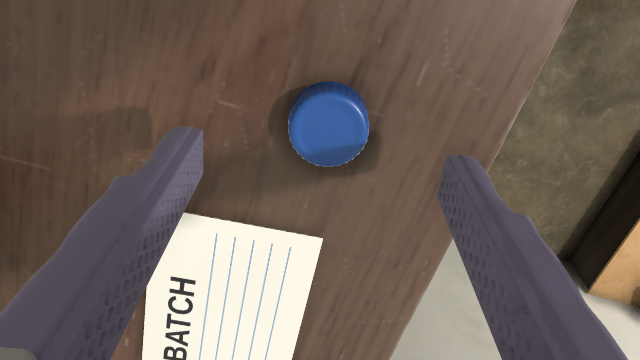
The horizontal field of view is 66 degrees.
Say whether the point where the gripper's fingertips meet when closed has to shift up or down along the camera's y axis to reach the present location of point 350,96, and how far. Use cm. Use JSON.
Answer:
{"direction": "up", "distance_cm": 2.5}

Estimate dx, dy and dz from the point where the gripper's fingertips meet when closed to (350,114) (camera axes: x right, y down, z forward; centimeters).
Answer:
(1.0, -1.9, 1.5)

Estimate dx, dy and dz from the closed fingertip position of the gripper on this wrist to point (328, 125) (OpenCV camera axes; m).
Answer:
(0.002, -0.015, 0.017)

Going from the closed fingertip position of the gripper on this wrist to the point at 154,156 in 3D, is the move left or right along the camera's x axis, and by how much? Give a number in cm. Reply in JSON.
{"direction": "left", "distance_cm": 4.9}

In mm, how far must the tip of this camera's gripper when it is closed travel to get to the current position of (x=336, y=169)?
40

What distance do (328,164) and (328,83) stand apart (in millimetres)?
31

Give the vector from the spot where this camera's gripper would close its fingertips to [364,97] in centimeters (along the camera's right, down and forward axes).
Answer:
(1.6, -2.7, 2.5)

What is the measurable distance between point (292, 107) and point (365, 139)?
0.100 ft

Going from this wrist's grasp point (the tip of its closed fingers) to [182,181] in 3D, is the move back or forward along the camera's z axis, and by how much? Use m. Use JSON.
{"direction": "back", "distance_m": 0.026}

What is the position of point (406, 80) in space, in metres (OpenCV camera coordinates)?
(0.033, -0.038, 0.190)

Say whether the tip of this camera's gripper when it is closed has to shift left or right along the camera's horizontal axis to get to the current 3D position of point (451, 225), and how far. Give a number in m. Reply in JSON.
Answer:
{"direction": "right", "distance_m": 0.039}

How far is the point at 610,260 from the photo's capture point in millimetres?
1029

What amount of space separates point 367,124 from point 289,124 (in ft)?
0.096

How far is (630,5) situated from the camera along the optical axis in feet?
2.998

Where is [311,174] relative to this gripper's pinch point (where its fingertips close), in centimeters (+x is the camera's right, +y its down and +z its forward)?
(-0.5, 0.3, 4.1)

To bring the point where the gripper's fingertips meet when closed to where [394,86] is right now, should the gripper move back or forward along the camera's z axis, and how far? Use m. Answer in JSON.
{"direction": "forward", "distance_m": 0.023}

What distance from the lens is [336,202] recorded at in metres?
0.215

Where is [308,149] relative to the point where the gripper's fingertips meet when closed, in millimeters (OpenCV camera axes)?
(-6, -6, 22)

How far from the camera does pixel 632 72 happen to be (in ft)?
3.186

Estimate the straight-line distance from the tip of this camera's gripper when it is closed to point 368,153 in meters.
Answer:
0.041
